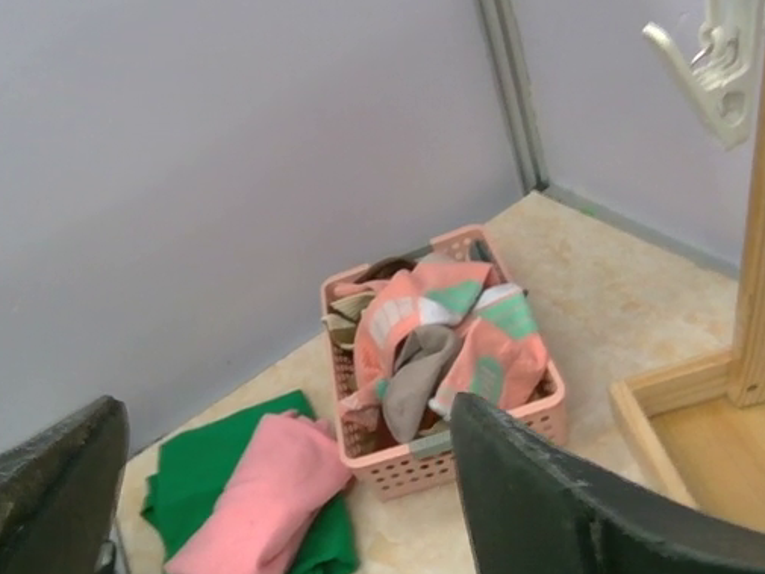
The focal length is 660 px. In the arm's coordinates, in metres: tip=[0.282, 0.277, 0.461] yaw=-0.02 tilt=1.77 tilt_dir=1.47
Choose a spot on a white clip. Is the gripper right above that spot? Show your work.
White clip: at (714, 77)
Where the gripper would land: below the image
Error right in the image ≈ 0.139 m
Error up in the image ≈ 0.101 m
Image right, in the arm's axes = (cos(yaw), sin(yaw)) = (cos(-0.02), sin(-0.02)) = (1.000, -0.020)
Image up, in the arm's axes = (-sin(yaw), cos(yaw)) = (0.020, 1.000)
Move = error right × image right + error up × image up = 0.139 × (1.000, -0.020) + 0.101 × (0.020, 1.000) = (0.141, 0.098) m
Target = tip + move = (0.282, 0.277) + (0.141, 0.098) = (0.423, 0.375) m
Distance to move = √(0.141² + 0.098²) = 0.172 m
Lined up (within 0.02 m)? 0.172 ≥ 0.02, so no
